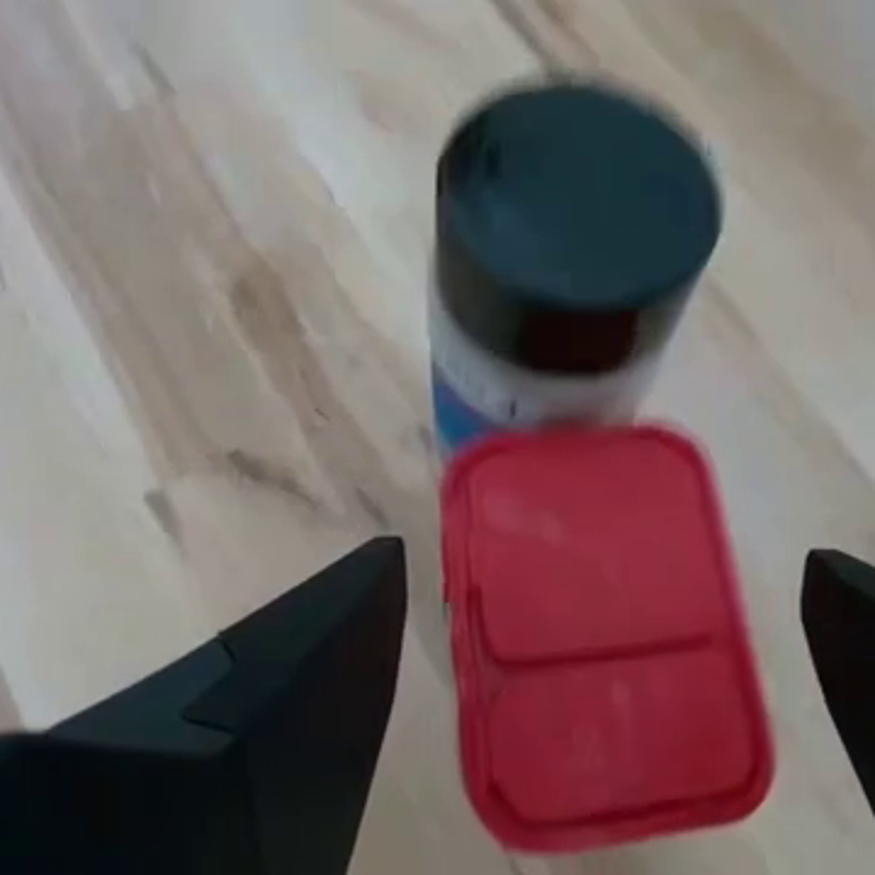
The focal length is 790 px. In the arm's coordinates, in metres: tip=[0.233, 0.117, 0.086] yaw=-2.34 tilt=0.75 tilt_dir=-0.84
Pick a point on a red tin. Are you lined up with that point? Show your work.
Red tin: at (606, 618)
Going straight down, the gripper lands at: (601, 589)
Offset right in the picture ≈ 0.001 m
Offset up in the picture ≈ -0.004 m
Picture right, in the arm's axes = (cos(yaw), sin(yaw)) = (cos(-2.34), sin(-2.34)) = (-0.696, -0.718)
Picture up, in the arm's axes = (-sin(yaw), cos(yaw)) = (0.718, -0.696)
Move = offset right · picture right + offset up · picture up = 0.001 · (-0.696, -0.718) + (-0.004) · (0.718, -0.696) = (-0.004, 0.002) m
New position = tip + move = (0.233, 0.117) + (-0.004, 0.002) = (0.229, 0.119) m
Length of the move = √((-0.004)² + 0.002²) = 0.004 m
Lined up (within 0.02 m)? 0.004 < 0.02, so yes
